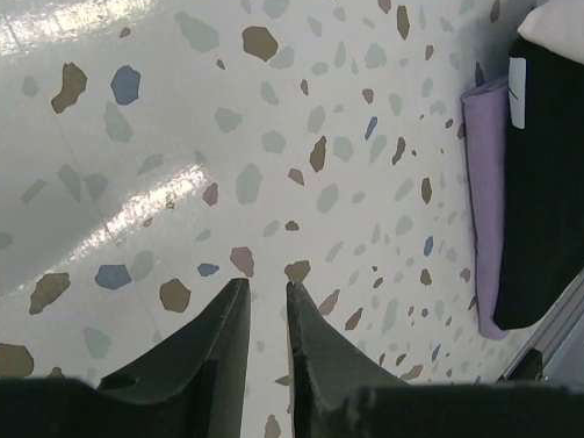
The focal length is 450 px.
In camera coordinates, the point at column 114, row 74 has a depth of 0.18 m.
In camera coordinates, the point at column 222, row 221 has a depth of 0.23 m.
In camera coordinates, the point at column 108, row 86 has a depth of 0.18 m.
